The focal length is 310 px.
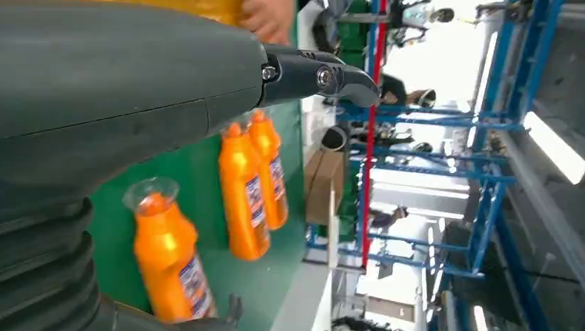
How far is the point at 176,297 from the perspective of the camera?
406 mm

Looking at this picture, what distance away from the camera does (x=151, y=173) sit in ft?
1.391

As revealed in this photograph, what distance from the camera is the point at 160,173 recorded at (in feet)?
1.447

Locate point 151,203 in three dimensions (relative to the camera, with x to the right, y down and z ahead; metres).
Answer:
(-0.169, 0.046, 0.372)

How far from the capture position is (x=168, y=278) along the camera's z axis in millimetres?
393

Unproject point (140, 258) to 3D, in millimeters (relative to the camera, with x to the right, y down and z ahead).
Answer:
(-189, 116, 382)

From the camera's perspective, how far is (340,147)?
3.599 ft

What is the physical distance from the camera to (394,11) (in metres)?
3.764

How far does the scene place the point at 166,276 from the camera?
391 millimetres

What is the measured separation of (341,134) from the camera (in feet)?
3.536

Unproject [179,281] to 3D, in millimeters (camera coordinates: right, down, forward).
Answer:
(-149, 152, 403)

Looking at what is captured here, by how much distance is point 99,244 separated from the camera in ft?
1.172
